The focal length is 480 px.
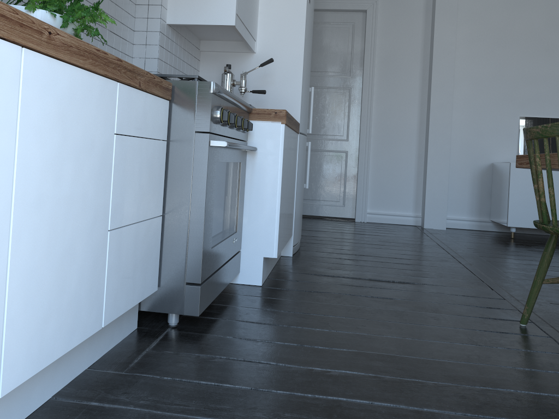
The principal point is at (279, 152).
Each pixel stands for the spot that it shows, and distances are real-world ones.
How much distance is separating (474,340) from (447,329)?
0.12 meters

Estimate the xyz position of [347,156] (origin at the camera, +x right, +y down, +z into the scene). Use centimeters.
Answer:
(76, 5, 540)

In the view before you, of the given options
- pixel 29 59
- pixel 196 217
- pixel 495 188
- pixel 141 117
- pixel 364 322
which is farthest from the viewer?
pixel 495 188

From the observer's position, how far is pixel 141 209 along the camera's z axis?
1.52m

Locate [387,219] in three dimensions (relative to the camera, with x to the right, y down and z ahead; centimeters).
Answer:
(118, 73, 526)

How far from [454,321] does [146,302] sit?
1.25 meters

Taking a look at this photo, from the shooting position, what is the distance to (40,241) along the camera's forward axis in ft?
3.32

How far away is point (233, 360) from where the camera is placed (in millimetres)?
1481

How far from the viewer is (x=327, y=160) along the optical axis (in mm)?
5429

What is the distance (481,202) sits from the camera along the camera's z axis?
203 inches

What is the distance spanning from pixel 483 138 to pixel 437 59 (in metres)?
0.99

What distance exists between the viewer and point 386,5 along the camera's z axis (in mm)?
5336

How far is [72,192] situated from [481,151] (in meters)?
4.85

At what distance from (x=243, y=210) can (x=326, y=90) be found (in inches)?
130

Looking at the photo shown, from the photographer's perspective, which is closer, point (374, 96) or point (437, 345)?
point (437, 345)

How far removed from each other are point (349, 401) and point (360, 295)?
1058 millimetres

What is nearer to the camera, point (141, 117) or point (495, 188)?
point (141, 117)

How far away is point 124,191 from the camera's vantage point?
1.39 meters

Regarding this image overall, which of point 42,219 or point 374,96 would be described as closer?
point 42,219

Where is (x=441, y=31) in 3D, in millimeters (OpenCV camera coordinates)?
(1704, -1273, 5059)

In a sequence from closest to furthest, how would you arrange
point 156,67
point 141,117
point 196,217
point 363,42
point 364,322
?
point 141,117 → point 196,217 → point 364,322 → point 156,67 → point 363,42

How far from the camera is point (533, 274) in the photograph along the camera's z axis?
302 cm

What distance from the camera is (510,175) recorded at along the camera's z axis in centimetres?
460
